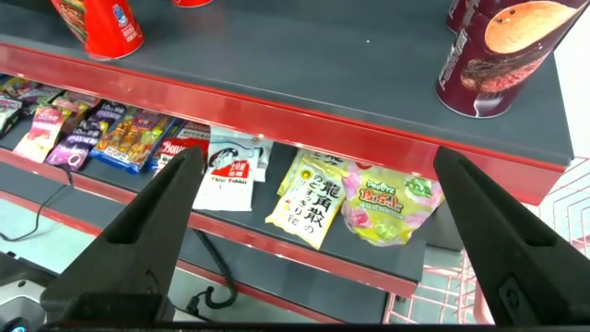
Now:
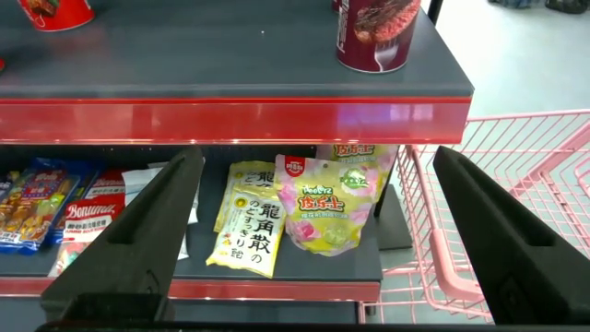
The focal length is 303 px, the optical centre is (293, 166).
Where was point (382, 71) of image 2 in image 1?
[477, 116]
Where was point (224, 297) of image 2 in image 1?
[274, 252]
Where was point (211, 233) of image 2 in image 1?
[274, 195]
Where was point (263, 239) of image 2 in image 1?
[318, 213]
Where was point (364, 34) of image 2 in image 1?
[470, 82]
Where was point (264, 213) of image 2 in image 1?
[324, 190]
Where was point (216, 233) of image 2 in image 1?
[278, 196]
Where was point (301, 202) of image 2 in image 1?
[362, 193]
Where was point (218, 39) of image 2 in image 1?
[324, 41]
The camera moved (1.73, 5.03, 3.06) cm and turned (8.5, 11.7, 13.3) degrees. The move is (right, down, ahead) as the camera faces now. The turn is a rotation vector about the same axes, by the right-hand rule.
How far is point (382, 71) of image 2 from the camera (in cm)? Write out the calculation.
In image 1: (477, 116)
Lens distortion: small
Without the rotation = (477, 116) rotated by (-8.5, -11.7, -13.3) degrees = (389, 134)
Disparity in y = 134 - 71 = 63 px
Pixels from centre = 134 - 166 = -32 px
Depth = (focal length * move down - pixels from centre * move ahead) / disparity = (303 * 5.03 - (-32) * 3.06) / 63 = (1524.09 - (-97.92)) / 63 = 1622.01 / 63 = 25.7 cm
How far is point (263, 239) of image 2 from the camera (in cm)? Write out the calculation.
In image 1: (318, 213)
Lens distortion: small
Without the rotation = (318, 213) rotated by (-8.5, -11.7, -13.3) degrees = (272, 260)
Disparity in y = 260 - 239 = 21 px
Pixels from centre = 260 - 166 = 94 px
Depth = (focal length * move down - pixels from centre * move ahead) / disparity = (303 * 5.03 - 94 * 3.06) / 21 = (1524.09 - 287.64) / 21 = 1236.45 / 21 = 58.9 cm
